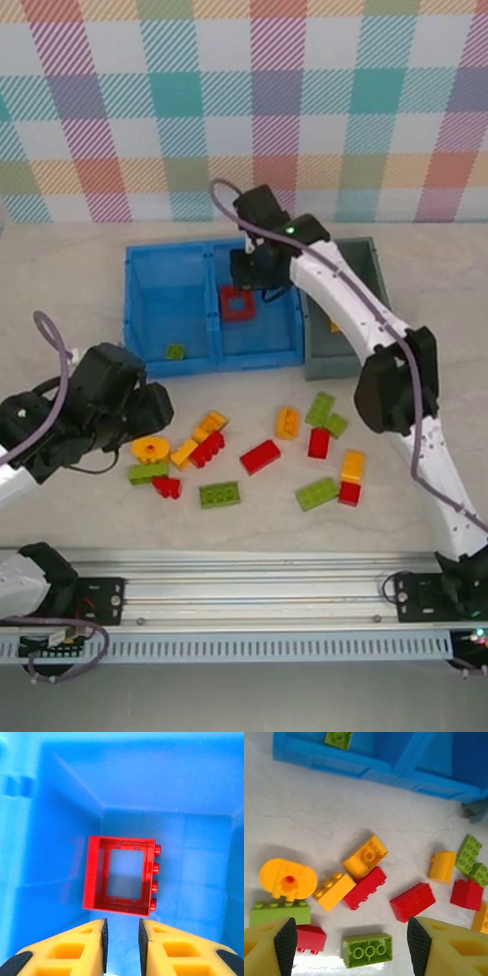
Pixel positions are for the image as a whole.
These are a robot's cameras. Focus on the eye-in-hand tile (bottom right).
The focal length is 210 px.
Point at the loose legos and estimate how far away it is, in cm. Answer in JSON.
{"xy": [413, 901], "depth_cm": 29.8}
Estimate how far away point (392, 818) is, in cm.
31.9
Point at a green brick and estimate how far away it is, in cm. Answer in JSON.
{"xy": [367, 949], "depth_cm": 27.5}
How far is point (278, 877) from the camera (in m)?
0.227
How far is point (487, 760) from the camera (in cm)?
30.6
